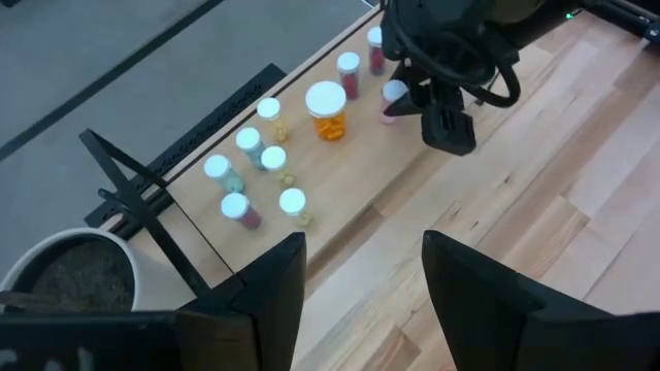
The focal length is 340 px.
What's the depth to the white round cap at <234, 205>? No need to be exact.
I'd say 13 inches.
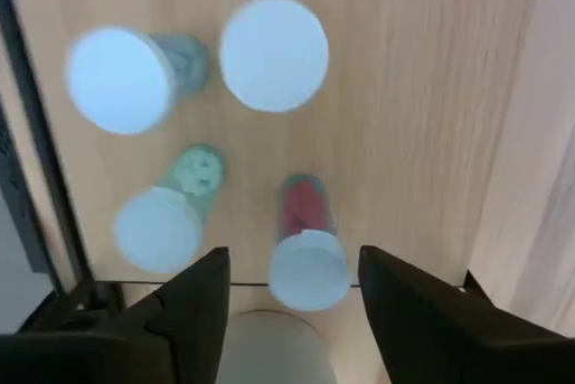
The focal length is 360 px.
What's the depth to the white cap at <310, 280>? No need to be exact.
I'd say 5 inches.
